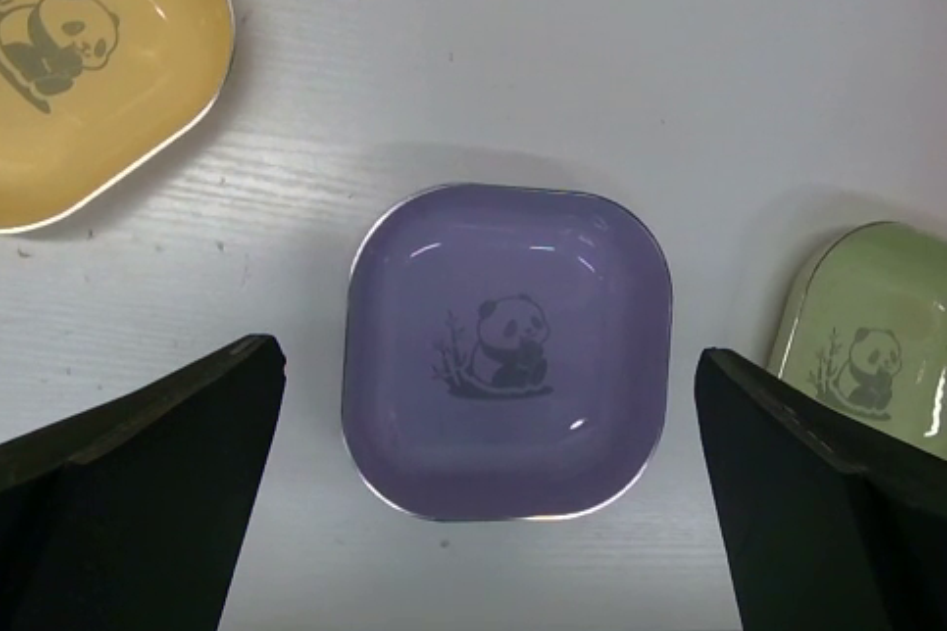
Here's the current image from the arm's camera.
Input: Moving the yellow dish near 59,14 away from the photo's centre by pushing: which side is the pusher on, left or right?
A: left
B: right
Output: B
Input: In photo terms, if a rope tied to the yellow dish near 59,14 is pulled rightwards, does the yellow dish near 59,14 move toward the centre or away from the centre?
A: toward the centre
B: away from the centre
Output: A
